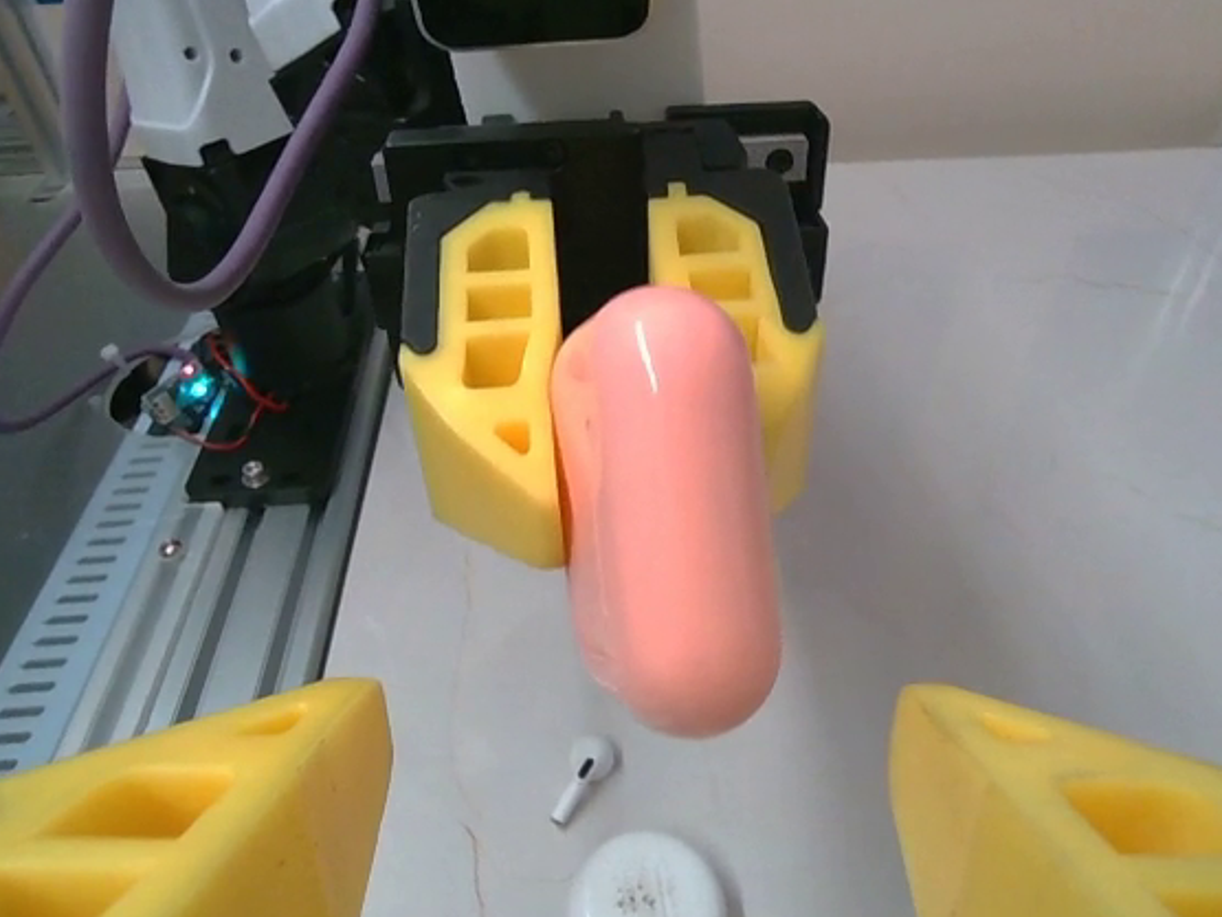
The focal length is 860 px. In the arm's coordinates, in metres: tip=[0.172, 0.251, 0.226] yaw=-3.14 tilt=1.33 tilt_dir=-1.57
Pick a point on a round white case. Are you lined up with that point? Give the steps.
Round white case: pixel (651, 902)
Spot straight below the gripper: below the image
Gap right in the image ≈ 0.004 m
Gap up in the image ≈ 0.057 m
Image right, in the arm's axes = (cos(yaw), sin(yaw)) = (cos(-3.14), sin(-3.14)) = (-1.000, -0.002)
Image up, in the arm's axes = (-sin(yaw), cos(yaw)) = (0.002, -1.000)
Move = gap right · image right + gap up · image up = 0.004 · (-1.000, -0.002) + 0.057 · (0.002, -1.000) = (-0.004, -0.057) m
New position = tip + move = (0.172, 0.251) + (-0.004, -0.057) = (0.168, 0.194) m
Length of the move = √((-0.004)² + (-0.057)²) = 0.057 m
Lined up (within 0.02 m)? 0.057 ≥ 0.02, so no
